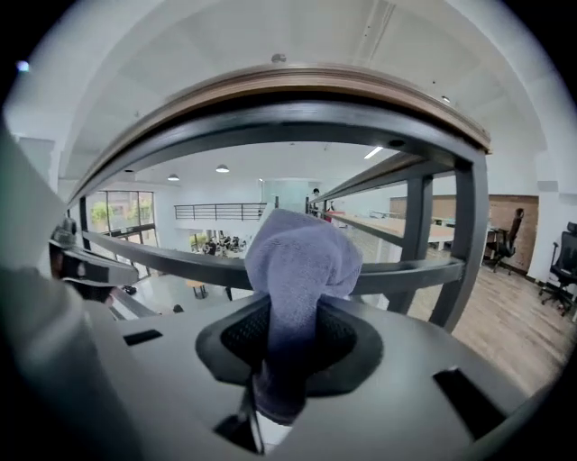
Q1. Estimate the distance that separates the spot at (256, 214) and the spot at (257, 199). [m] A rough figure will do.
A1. 0.79

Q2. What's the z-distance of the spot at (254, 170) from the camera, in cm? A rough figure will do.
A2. 599

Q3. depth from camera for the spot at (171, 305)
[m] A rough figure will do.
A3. 3.76

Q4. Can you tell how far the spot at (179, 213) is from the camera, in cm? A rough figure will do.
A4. 677

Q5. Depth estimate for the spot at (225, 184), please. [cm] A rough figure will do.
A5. 640

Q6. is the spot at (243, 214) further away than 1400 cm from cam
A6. Nope

